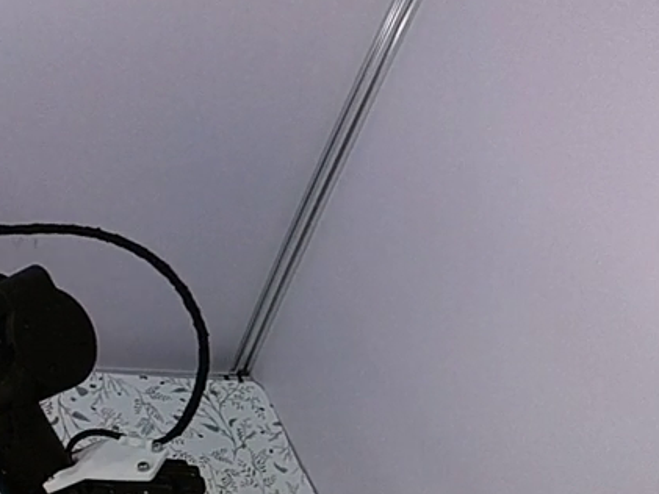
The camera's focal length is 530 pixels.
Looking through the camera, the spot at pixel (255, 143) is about 83.1 cm away.
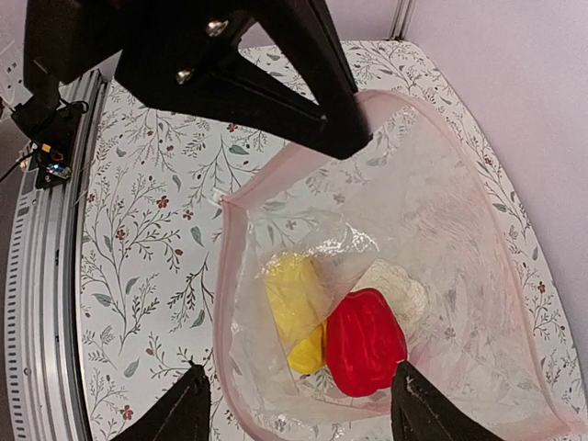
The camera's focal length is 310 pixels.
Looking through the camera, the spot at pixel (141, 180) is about 43.1 cm away.
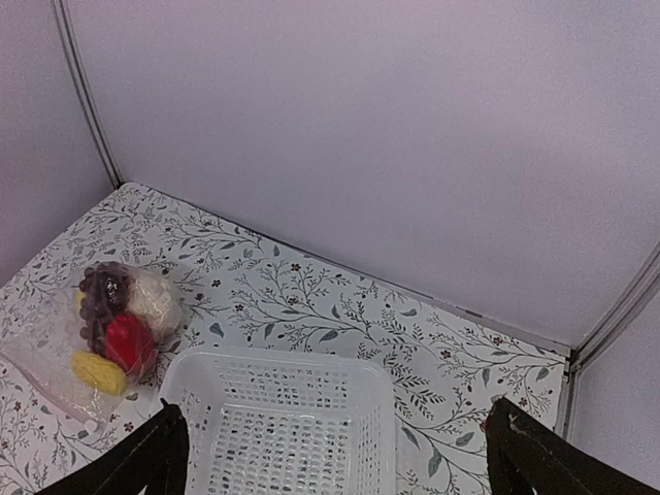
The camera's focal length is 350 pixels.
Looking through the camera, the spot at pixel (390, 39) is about 34.5 cm away.
